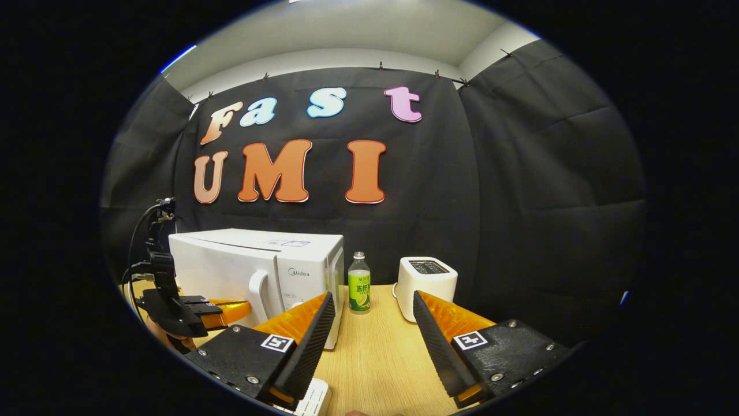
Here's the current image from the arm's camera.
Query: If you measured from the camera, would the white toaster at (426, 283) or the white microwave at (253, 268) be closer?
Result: white microwave
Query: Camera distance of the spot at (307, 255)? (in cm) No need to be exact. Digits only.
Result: 27
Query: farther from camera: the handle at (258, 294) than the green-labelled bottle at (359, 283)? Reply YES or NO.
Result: NO
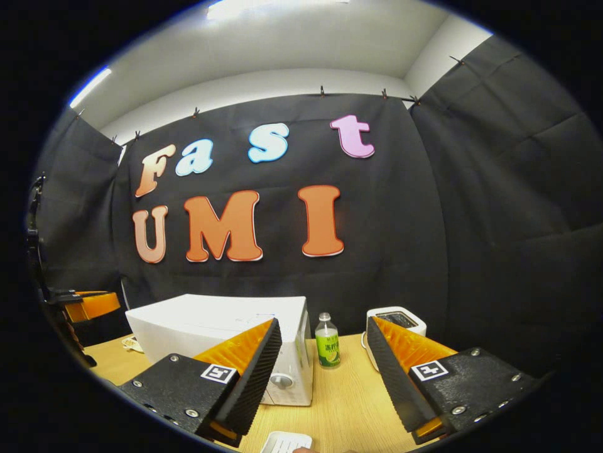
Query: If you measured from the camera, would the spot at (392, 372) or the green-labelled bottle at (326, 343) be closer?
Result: spot at (392, 372)
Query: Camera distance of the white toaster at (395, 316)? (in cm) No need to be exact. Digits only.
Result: 45
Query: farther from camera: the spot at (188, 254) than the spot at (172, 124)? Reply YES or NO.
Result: NO
